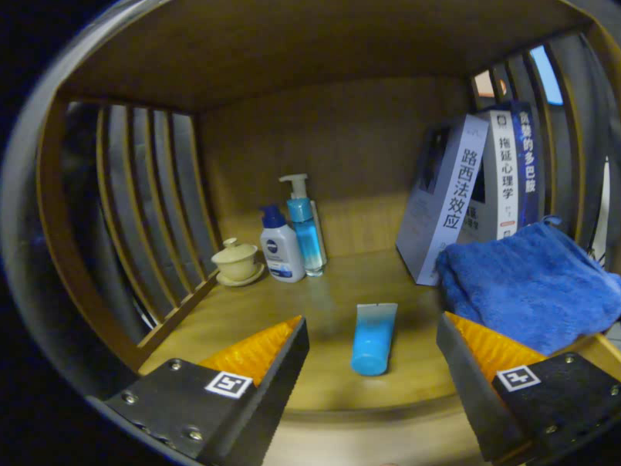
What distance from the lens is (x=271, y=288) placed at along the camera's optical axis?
0.402 metres

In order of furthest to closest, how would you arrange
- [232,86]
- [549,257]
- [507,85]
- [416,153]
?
[416,153] > [232,86] > [507,85] > [549,257]

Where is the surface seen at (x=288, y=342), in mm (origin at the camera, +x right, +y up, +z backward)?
(-14, -63, -117)

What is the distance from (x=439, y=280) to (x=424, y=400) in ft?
0.632

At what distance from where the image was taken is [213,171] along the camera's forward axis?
461 millimetres

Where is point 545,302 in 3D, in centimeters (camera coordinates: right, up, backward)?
(18.1, -6.9, -12.9)

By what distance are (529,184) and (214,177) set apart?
20.70 inches

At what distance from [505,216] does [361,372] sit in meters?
0.270

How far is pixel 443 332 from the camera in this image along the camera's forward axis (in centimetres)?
12.0

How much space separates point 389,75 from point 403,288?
41.3 centimetres

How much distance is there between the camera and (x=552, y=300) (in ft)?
0.412

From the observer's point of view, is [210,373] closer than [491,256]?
Yes

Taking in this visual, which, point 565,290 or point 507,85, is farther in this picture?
point 507,85

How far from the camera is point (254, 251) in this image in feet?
1.393

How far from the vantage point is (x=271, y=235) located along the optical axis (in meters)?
0.382

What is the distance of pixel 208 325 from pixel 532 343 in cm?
36.8

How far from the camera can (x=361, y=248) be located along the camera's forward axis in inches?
18.49

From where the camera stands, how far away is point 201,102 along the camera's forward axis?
1.194ft

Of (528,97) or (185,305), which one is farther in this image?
(185,305)

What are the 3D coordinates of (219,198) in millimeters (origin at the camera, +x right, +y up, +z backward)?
(-183, 74, -476)

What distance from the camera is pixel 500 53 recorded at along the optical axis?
190mm

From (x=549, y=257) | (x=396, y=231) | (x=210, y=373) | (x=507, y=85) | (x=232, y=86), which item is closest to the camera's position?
(x=210, y=373)

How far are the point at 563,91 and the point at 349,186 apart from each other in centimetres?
38.2
